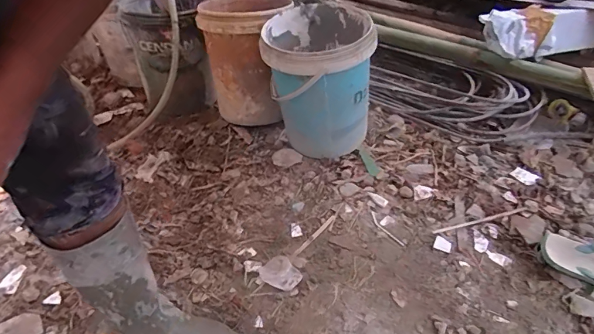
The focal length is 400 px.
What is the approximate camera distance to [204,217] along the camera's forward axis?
106.9 cm

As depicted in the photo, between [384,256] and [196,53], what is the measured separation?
0.93m

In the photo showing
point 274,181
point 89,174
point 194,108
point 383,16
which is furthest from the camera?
point 383,16

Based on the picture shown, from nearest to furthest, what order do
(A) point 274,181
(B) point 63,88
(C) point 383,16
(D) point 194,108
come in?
(B) point 63,88 < (A) point 274,181 < (D) point 194,108 < (C) point 383,16

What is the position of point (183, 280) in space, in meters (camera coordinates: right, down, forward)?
(-0.256, 0.258, 0.939)

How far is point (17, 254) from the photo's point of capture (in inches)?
40.81

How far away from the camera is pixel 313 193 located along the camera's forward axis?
1.11 metres

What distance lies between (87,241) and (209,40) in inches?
31.09

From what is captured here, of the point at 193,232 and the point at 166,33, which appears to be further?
the point at 166,33

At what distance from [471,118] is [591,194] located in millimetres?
391

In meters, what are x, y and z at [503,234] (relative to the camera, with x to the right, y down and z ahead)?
(0.504, 0.165, 0.950)

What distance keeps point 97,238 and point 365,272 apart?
55.0 cm

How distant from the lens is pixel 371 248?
952mm

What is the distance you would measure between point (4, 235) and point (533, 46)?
1.68 metres

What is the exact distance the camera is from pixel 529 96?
1.20 meters

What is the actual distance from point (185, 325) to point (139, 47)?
3.169 feet

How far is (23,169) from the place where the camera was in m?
0.51

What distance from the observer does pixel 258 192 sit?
1138 mm

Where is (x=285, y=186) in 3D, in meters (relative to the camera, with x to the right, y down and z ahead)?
(-0.030, 0.054, 1.150)

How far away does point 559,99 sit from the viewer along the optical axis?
1.26m

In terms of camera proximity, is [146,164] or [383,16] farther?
[383,16]

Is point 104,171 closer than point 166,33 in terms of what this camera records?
Yes

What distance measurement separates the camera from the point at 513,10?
54.17 inches
